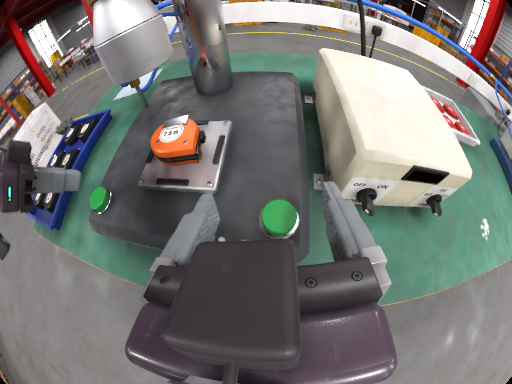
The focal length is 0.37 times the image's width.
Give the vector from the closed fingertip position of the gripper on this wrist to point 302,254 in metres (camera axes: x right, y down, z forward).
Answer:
(0.043, 0.063, 0.048)

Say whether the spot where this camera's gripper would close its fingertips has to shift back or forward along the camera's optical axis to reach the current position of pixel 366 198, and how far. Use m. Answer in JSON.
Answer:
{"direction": "forward", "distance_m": 0.061}

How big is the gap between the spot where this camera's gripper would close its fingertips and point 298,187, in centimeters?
9.1

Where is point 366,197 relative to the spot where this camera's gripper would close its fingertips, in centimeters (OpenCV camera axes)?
(13.4, -0.1, 6.2)

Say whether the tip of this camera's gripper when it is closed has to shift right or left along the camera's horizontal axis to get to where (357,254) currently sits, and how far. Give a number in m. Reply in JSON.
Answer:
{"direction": "right", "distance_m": 0.039}

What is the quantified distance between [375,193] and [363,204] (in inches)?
1.02

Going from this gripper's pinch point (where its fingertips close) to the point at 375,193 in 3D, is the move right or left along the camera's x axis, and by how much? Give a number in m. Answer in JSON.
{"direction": "right", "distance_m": 0.151}

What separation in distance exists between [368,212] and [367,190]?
2.9 centimetres

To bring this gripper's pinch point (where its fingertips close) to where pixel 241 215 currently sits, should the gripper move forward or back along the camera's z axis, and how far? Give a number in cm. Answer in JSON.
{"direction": "forward", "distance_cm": 6.5}

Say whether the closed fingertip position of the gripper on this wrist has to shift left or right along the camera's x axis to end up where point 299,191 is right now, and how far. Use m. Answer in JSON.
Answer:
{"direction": "right", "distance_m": 0.044}

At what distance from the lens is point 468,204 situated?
10.16 inches

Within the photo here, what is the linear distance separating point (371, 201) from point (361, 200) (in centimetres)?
2.2

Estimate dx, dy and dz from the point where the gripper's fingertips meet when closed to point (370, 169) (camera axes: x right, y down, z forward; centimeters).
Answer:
(12.2, -3.4, 3.4)

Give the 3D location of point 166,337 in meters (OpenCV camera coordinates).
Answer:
(-0.020, 0.033, 0.030)

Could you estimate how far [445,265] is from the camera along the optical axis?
0.212m

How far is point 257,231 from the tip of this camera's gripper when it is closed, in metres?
0.067

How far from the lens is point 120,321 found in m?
0.818

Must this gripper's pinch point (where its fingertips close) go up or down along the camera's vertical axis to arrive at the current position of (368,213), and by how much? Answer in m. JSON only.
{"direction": "down", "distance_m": 0.021}

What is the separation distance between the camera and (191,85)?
36.7 cm

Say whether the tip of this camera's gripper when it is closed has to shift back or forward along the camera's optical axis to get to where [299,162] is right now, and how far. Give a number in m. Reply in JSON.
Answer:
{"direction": "forward", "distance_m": 0.097}
